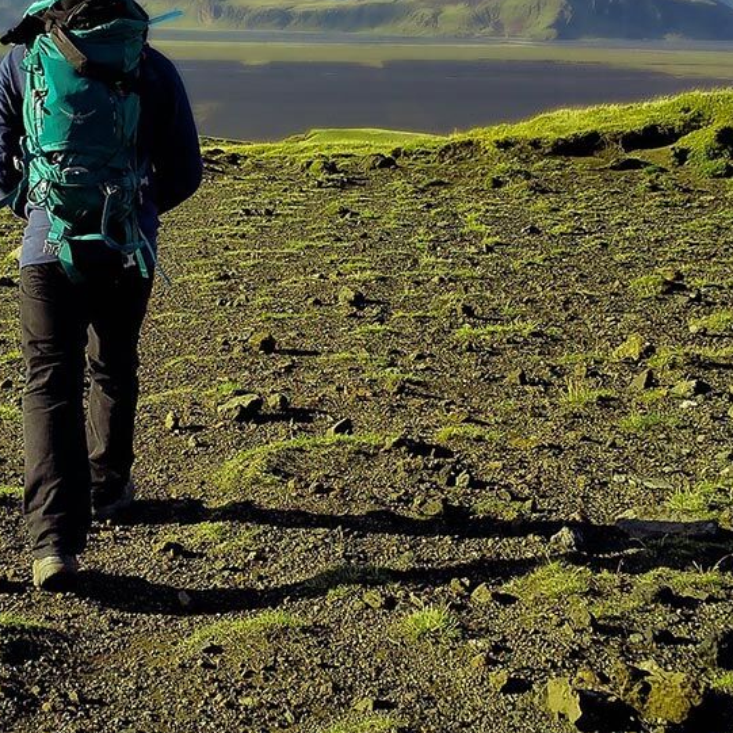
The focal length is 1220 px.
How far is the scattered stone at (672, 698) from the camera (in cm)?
483.2
